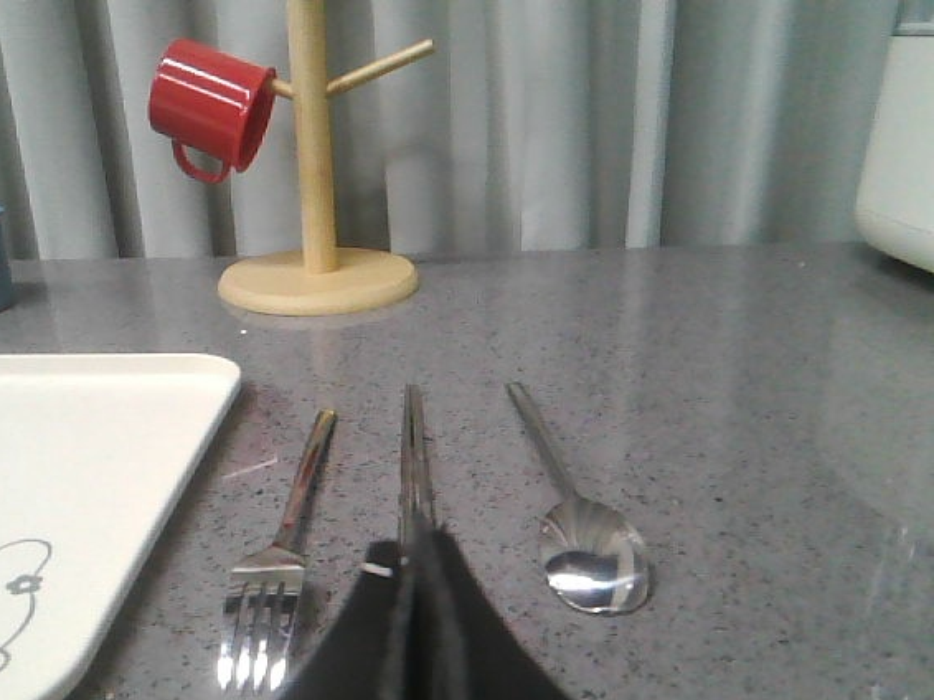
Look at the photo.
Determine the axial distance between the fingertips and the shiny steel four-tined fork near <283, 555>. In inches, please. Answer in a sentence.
Counting only the direction the gripper points, the shiny steel four-tined fork near <283, 555> is ahead of the jaw tips by 5.3 in.
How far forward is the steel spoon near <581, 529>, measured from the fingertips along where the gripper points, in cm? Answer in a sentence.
In the pointing direction, the distance still to close between the jaws and the steel spoon near <581, 529> is 15.6 cm.
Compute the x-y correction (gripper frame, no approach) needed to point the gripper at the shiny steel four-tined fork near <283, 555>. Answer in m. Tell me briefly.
It's 0.043 m to the left and 0.079 m down.
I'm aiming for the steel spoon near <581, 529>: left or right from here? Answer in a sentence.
To center on the steel spoon near <581, 529>, the arm must translate right.
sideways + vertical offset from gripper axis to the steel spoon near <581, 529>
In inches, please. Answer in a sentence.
It's 2.4 in to the right and 3.2 in down in the gripper's frame.
